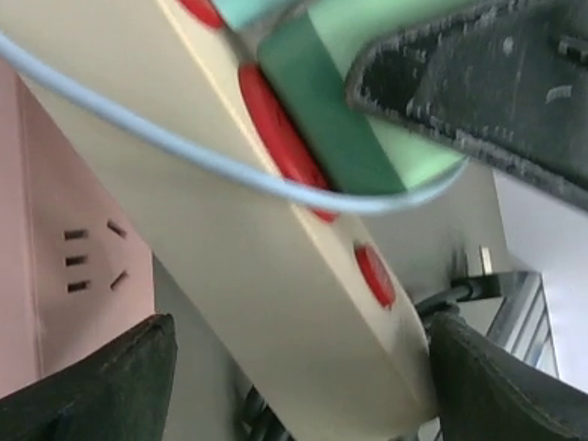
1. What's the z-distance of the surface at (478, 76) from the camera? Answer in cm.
Around 10.6 cm.
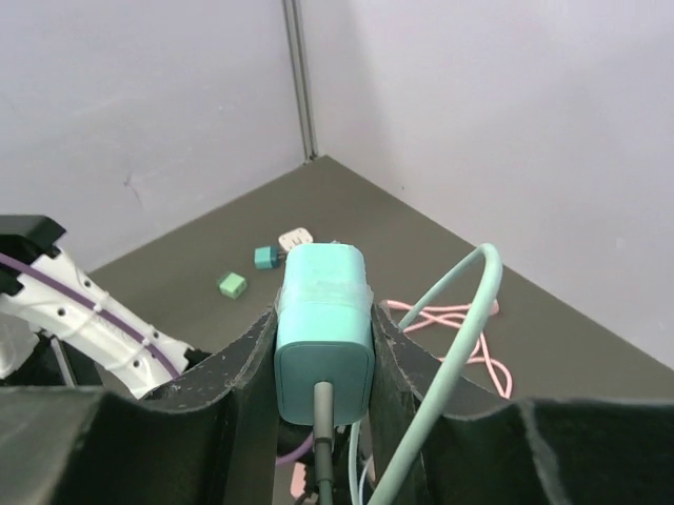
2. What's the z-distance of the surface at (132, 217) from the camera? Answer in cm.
Around 95.2 cm.
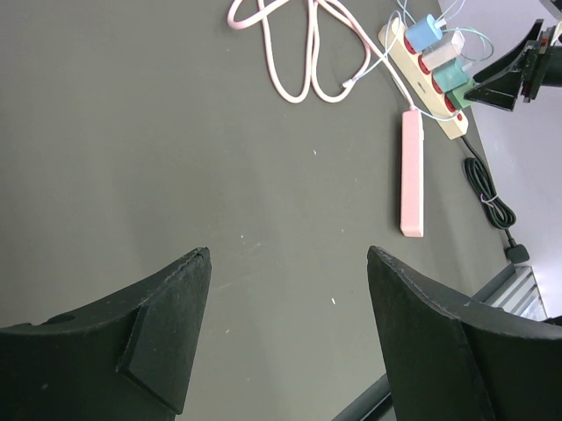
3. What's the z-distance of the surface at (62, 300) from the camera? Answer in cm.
Around 25.1 cm.
